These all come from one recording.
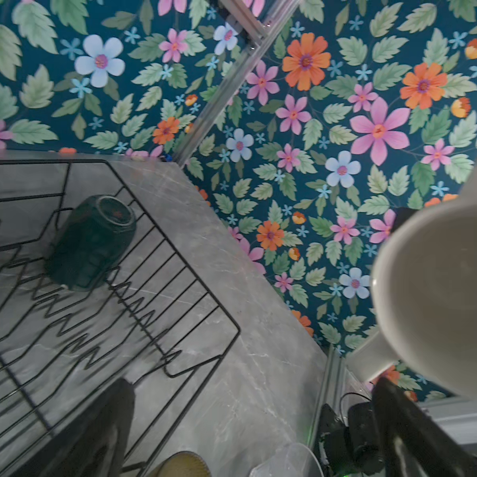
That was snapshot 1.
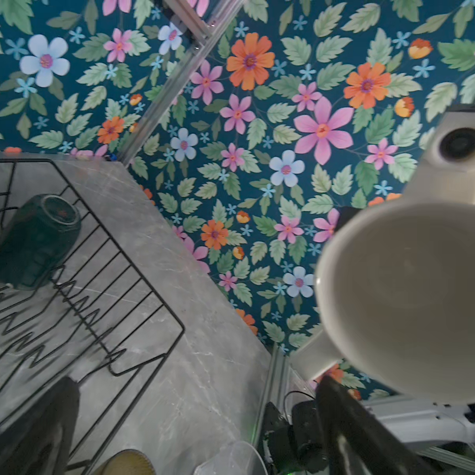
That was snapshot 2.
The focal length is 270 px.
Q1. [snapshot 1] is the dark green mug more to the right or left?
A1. left

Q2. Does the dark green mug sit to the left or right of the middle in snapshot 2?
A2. left

